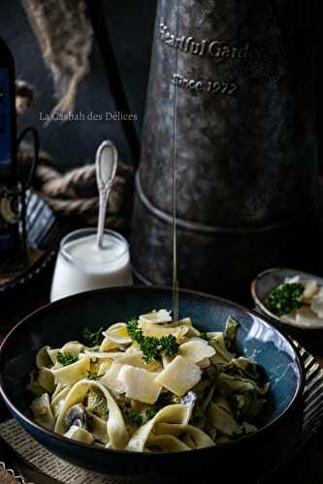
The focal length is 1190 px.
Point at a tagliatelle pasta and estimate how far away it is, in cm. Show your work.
Position in the image: (148, 387)
Edges: (28, 387), (267, 385)
Size in the image = sqrt((267 - 28)^2 + (387 - 385)^2) = 239 px
Physical size: about 16.8 cm
Depth = focal length * physical size / size in the image = 1190 * 16.8 / 239 = 83.6 cm
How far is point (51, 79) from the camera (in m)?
1.247
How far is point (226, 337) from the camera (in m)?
0.911
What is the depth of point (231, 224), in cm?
103.9
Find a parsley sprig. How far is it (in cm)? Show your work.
Position in the image: (152, 343)
Edges: (127, 329), (176, 353)
Size in the image = sqrt((176 - 127)^2 + (353 - 329)^2) = 55 px
Physical size: about 3.8 cm
Depth = focal length * physical size / size in the image = 1190 * 3.8 / 55 = 82.2 cm
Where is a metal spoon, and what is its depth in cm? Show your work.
Position in the image: (105, 181)
Edges: (99, 248), (108, 141)
Size in the image = sqrt((108 - 99)^2 + (248 - 141)^2) = 107 px
Physical size: about 9.3 cm
Depth = focal length * physical size / size in the image = 1190 * 9.3 / 107 = 103.4 cm
